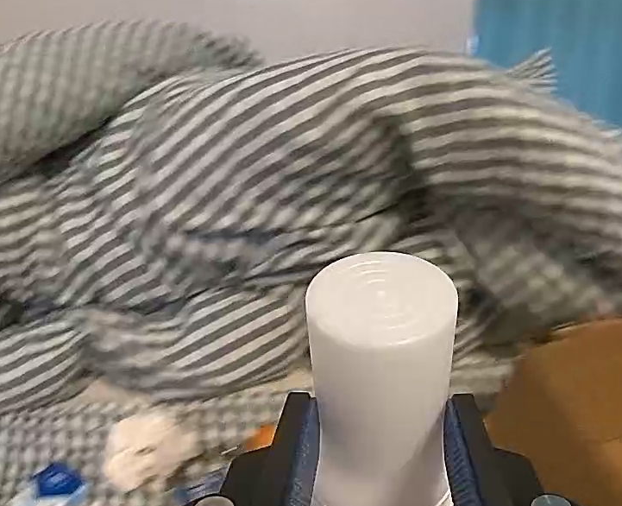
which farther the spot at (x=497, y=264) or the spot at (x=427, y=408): spot at (x=497, y=264)
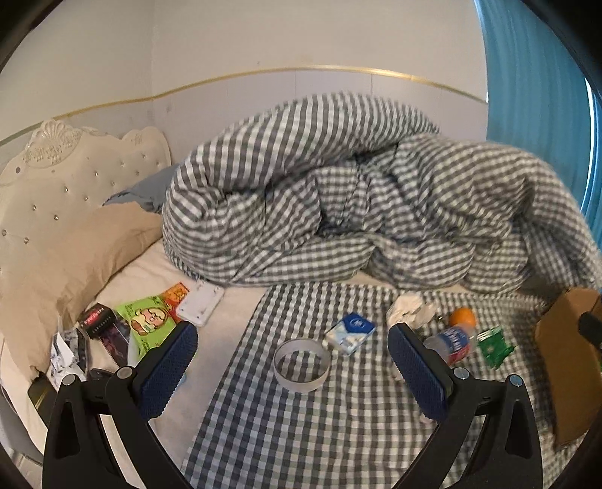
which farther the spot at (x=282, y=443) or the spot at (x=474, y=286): spot at (x=474, y=286)
